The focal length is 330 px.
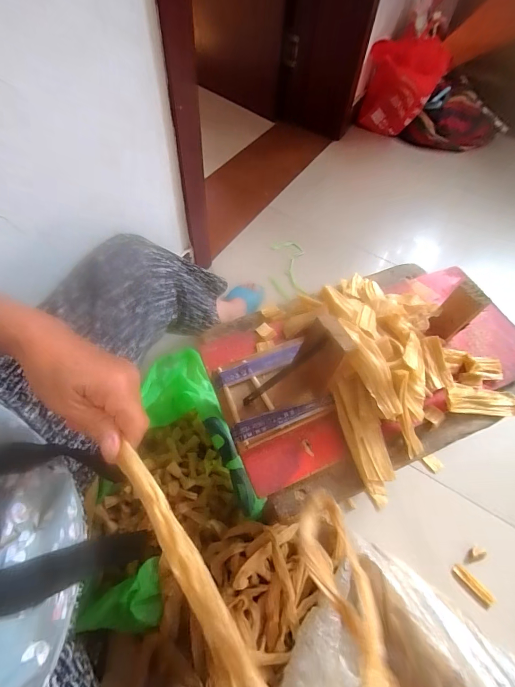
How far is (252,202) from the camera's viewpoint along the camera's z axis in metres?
1.189

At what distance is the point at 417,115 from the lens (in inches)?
56.17

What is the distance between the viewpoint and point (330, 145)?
145.4 centimetres

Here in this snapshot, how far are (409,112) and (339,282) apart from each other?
1444 mm

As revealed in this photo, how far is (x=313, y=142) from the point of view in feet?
4.684

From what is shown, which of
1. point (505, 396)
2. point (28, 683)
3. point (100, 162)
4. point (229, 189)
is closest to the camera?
point (28, 683)

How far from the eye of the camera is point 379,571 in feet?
1.588

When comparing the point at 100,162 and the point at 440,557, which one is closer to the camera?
the point at 100,162

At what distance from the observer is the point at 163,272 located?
483mm

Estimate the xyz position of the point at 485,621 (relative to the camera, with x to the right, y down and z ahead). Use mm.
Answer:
(418, 509, 605)

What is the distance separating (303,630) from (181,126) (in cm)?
87.5

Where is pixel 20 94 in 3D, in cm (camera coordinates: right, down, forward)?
(-29.0, -30.4, 40.3)

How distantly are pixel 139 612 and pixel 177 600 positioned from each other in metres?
0.054

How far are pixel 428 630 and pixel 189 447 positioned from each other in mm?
429

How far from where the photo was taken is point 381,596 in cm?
47.8

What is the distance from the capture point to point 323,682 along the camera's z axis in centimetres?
41.0

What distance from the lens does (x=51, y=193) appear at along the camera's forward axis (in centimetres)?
52.2

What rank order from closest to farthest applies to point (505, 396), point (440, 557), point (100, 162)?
point (505, 396), point (100, 162), point (440, 557)

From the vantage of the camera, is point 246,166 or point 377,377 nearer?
point 377,377

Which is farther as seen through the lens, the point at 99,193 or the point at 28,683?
the point at 99,193

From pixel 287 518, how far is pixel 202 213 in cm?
92.1

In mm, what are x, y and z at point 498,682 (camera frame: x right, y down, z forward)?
(331, 466, 453)

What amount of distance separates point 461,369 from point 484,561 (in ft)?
1.781
